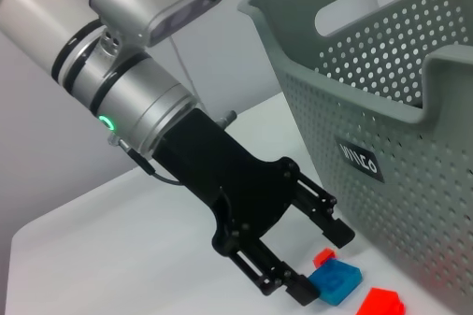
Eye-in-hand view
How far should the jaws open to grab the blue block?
2.9 centimeters.
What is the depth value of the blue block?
39.4 centimeters.
